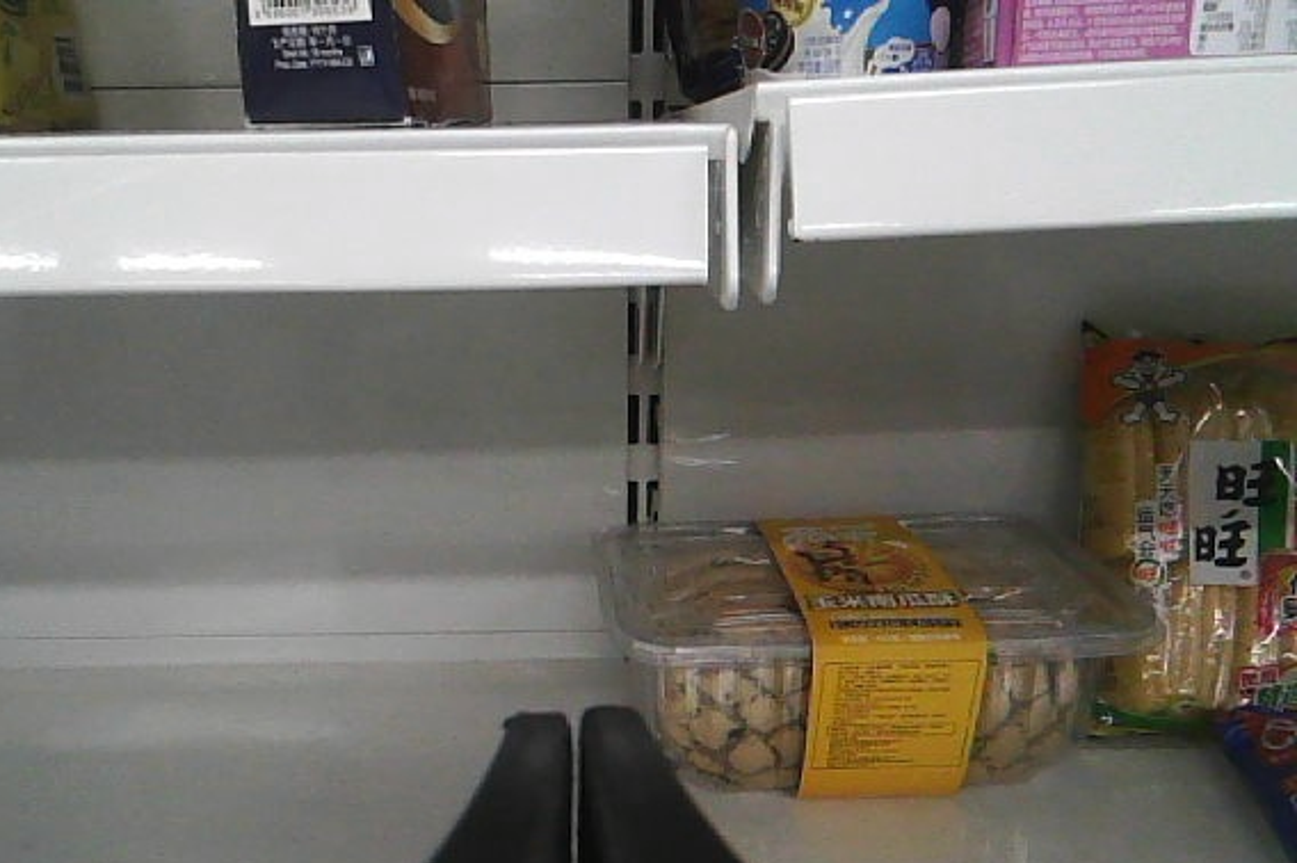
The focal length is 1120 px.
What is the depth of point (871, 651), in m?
0.484
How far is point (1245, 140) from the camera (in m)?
0.219
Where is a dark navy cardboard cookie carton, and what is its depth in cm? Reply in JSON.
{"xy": [325, 62], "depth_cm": 31.9}
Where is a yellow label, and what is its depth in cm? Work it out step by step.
Location: (898, 640)
Endpoints: (813, 663), (985, 638)
Span in pixels = √((985 - 813)² + (663 - 638)²) = 174 px
Physical span ≈ 7.3 cm
Distance from the camera = focal length · physical span / span in pixels = 1120 · 7.3 / 174 = 47.0 cm
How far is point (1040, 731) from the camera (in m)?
0.517
